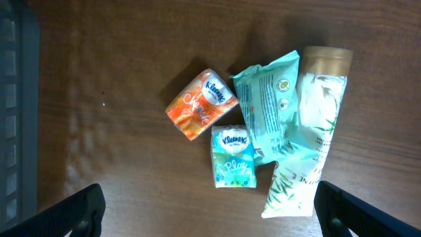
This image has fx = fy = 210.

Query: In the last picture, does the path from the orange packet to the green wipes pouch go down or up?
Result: down
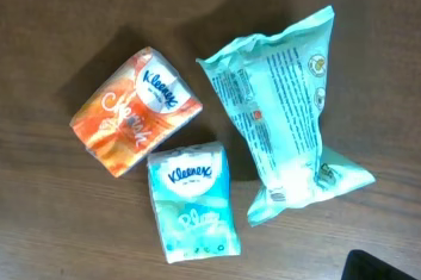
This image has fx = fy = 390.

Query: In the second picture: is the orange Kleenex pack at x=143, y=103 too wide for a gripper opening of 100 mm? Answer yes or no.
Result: No
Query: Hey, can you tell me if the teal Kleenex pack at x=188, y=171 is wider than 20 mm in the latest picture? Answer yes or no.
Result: Yes
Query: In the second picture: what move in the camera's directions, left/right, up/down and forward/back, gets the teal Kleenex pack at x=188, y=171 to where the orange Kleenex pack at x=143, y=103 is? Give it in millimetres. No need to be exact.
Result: left: 29, up: 44, back: 0
